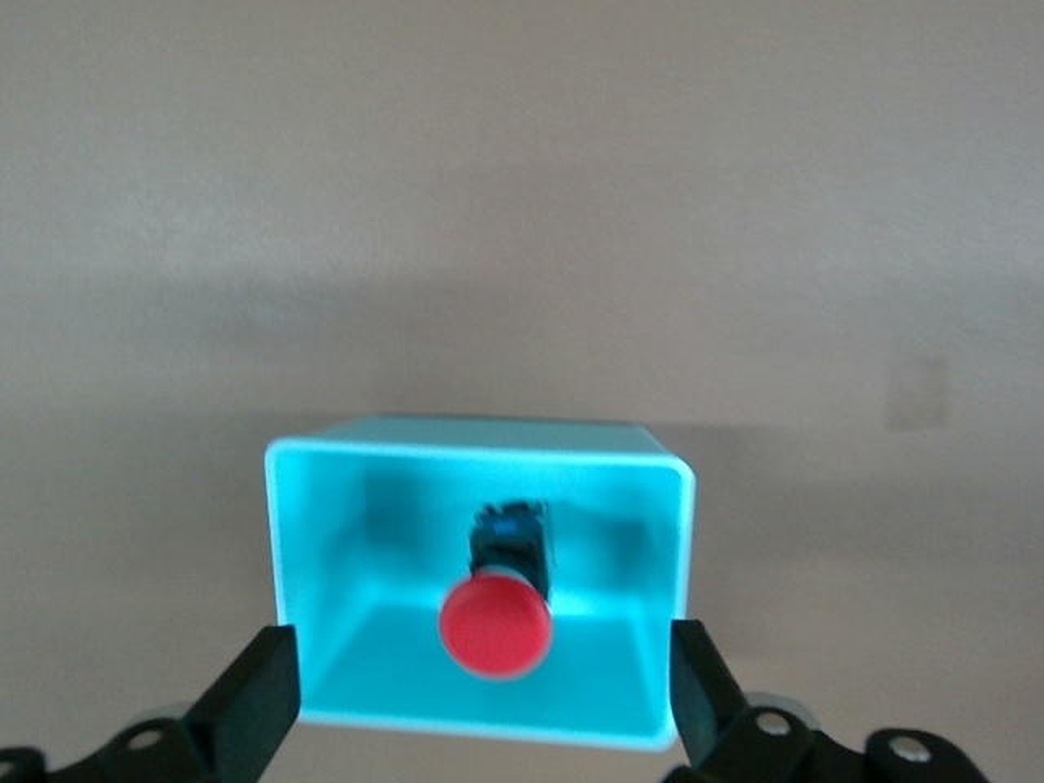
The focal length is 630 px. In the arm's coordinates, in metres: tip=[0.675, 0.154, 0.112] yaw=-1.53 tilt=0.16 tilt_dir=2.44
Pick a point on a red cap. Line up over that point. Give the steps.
Red cap: pixel (491, 627)
Going straight down, the gripper lands at: (534, 478)
Gap right in the picture: about -0.008 m
Gap up in the picture: about -0.028 m
Picture right, in the arm's axes = (cos(yaw), sin(yaw)) = (cos(-1.53), sin(-1.53)) = (0.041, -0.999)
Picture up, in the arm's axes = (-sin(yaw), cos(yaw)) = (0.999, 0.041)
Move = gap right * picture right + gap up * picture up = -0.008 * (0.041, -0.999) + (-0.028) * (0.999, 0.041) = (-0.028, 0.007) m
New position = tip + move = (0.675, 0.154) + (-0.028, 0.007) = (0.647, 0.161) m
Distance to move = sqrt((-0.028)^2 + 0.007^2) = 0.029 m
Already lined up (within 0.02 m)? 0.029 >= 0.02, so no
